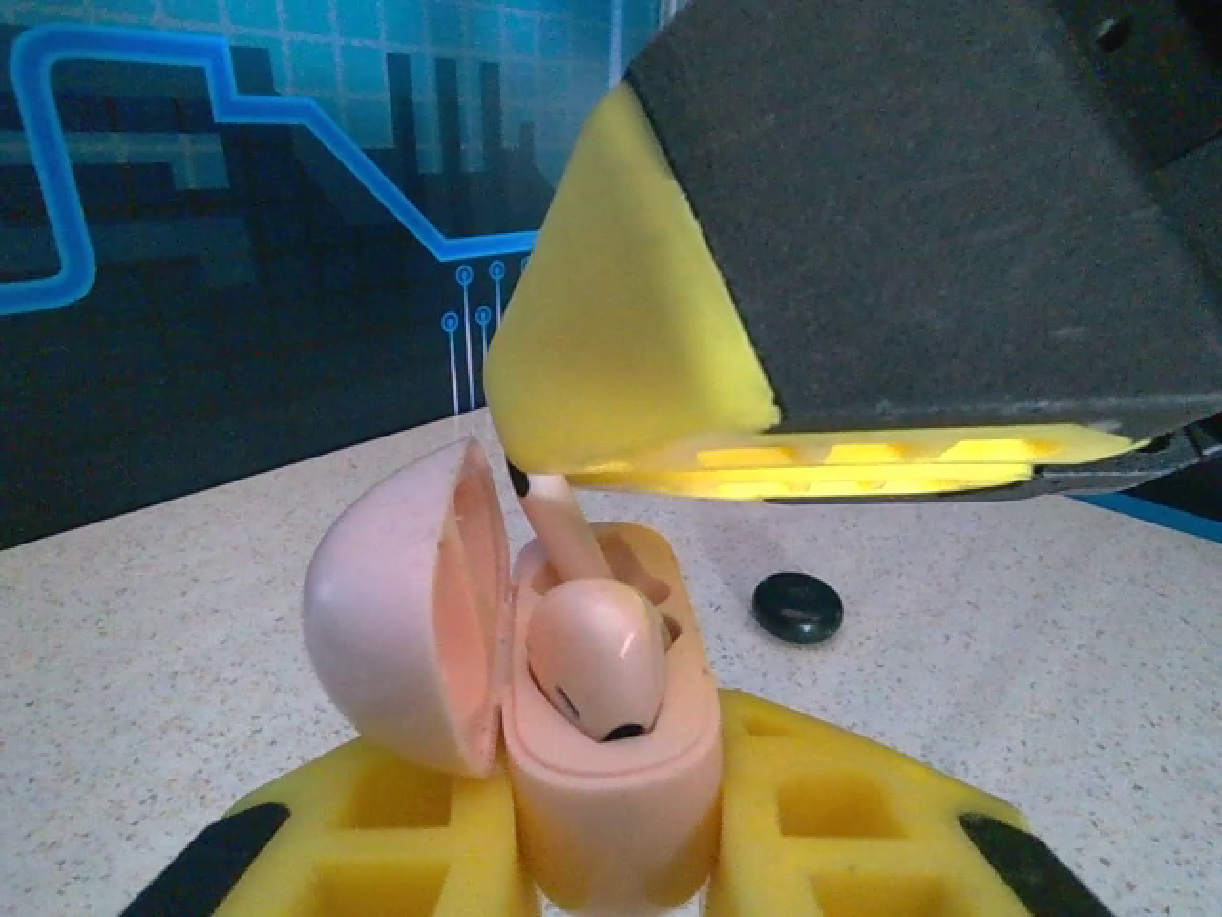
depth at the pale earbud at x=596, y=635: 6.5 cm
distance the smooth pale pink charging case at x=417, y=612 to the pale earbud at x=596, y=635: 1.6 cm
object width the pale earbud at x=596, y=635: 1.3 cm
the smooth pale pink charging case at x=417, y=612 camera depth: 5.8 cm
